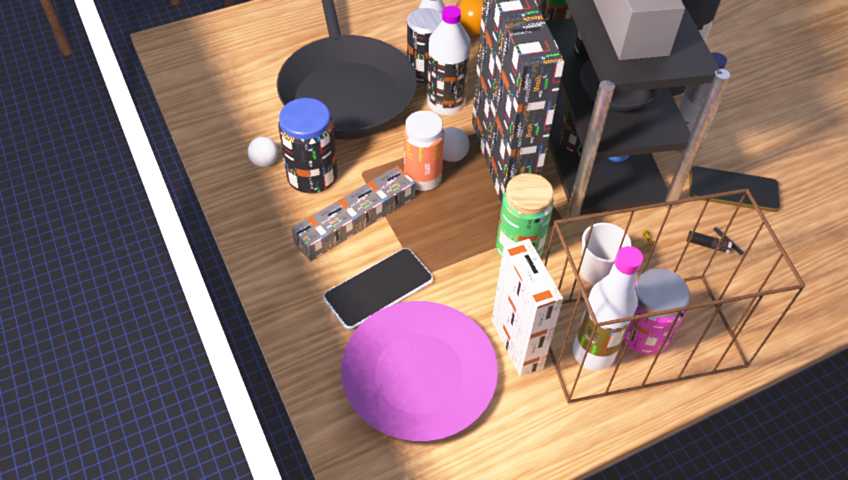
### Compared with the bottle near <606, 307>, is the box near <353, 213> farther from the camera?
yes

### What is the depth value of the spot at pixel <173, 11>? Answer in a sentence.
Along the camera's viewing axis, the spot at pixel <173, 11> is 8.7 ft out.

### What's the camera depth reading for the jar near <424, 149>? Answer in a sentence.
The jar near <424, 149> appears at a camera distance of 4.1 ft.

